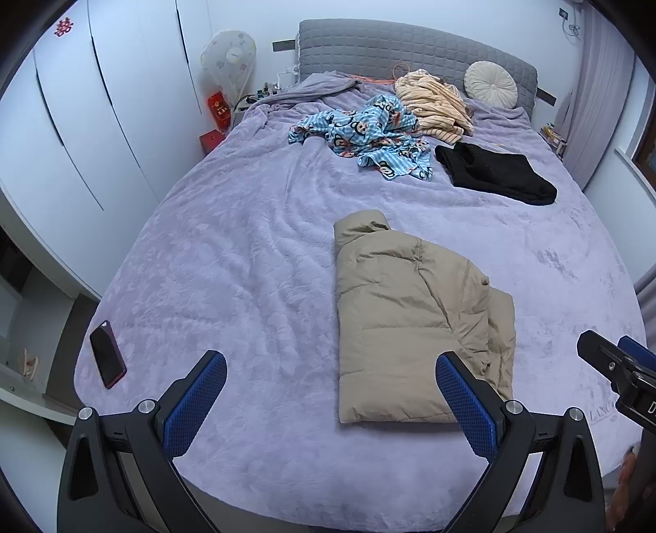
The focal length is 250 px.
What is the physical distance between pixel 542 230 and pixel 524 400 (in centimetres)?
54.0

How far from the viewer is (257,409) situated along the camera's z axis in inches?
13.70

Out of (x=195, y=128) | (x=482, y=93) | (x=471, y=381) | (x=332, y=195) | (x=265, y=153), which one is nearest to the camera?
(x=471, y=381)

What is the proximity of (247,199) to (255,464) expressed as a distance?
1.943 feet

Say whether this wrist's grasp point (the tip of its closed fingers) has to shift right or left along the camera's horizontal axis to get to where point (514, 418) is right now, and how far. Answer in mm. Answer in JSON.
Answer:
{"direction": "right", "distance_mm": 61}

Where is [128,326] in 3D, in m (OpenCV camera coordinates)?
(-0.440, 0.103, 0.414)

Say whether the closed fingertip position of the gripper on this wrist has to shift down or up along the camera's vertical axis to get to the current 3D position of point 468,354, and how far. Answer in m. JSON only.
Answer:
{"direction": "down", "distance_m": 0.072}

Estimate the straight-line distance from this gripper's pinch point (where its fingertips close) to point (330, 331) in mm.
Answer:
304

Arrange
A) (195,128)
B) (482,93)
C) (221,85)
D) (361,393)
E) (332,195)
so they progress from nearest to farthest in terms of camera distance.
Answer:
(361,393) → (332,195) → (482,93) → (221,85) → (195,128)

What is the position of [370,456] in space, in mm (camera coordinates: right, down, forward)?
(57, 258, 299)

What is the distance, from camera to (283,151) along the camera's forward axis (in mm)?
763

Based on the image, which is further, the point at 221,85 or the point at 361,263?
the point at 221,85

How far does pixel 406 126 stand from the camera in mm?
783

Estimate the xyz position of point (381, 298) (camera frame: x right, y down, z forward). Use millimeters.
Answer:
(71, 27, 347)

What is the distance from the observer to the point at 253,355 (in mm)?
408

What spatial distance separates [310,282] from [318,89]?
1072 millimetres

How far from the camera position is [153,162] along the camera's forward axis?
1210 mm

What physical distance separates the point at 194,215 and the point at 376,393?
60.2 centimetres

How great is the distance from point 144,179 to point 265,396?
157.7cm

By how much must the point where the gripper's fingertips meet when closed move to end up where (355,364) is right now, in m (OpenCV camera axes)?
(0.033, 0.076, 0.184)

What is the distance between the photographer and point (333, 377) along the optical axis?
38.0 centimetres

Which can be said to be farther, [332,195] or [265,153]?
[265,153]

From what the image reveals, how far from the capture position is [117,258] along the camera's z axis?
1.10 m

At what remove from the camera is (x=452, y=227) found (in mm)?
581

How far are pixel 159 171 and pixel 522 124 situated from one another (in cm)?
230.3

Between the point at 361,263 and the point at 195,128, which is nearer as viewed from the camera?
the point at 361,263

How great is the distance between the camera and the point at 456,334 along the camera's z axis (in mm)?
322
